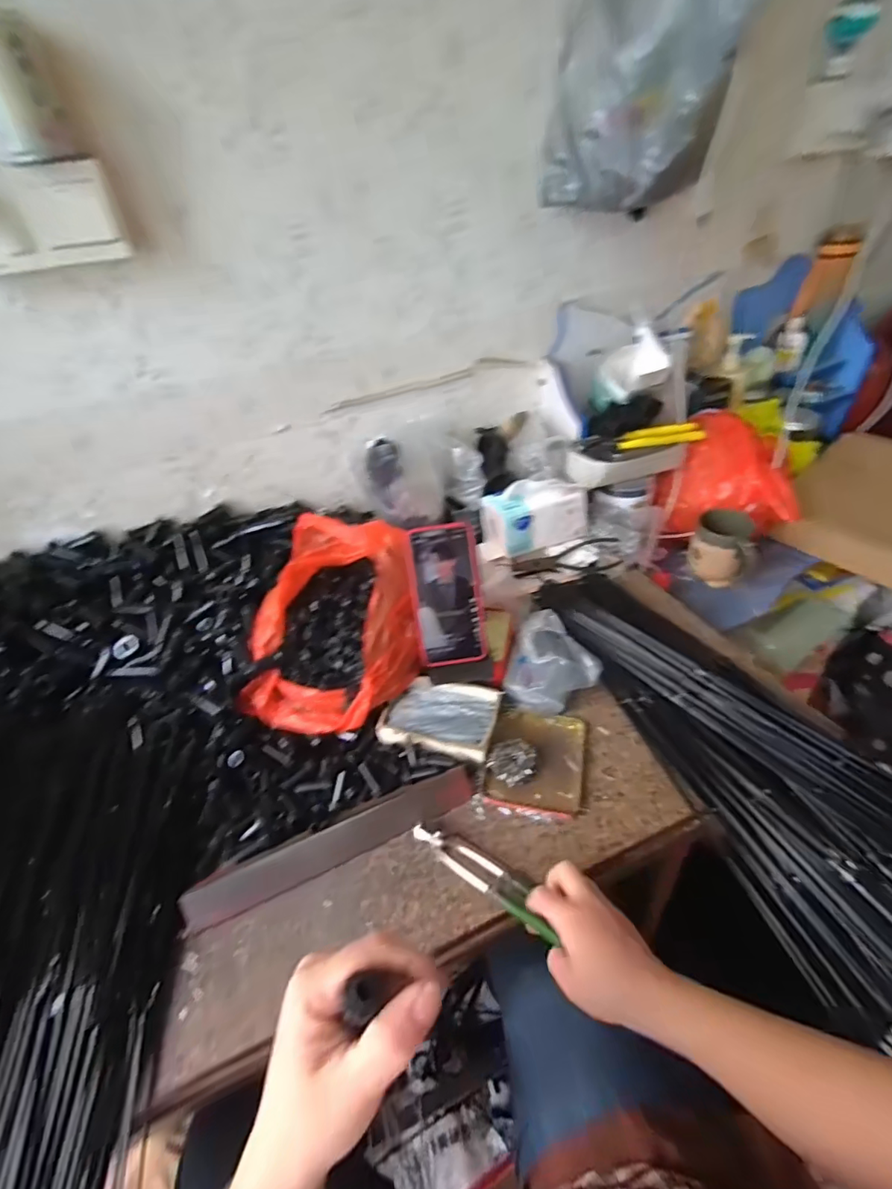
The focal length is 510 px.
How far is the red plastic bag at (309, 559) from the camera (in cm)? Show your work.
Opposite edges: (320, 514), (320, 736)
Real span: about 27.0 cm
Apparent span = 736 - 514 = 222 px
Depth = focal length * real span / apparent span = 510 * 27.0 / 222 = 62.0 cm
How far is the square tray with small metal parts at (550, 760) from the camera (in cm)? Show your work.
Opposite edges: (533, 713), (533, 813)
Real span: about 11.0 cm
Apparent span = 813 - 713 = 100 px
Depth = focal length * real span / apparent span = 510 * 11.0 / 100 = 56.1 cm
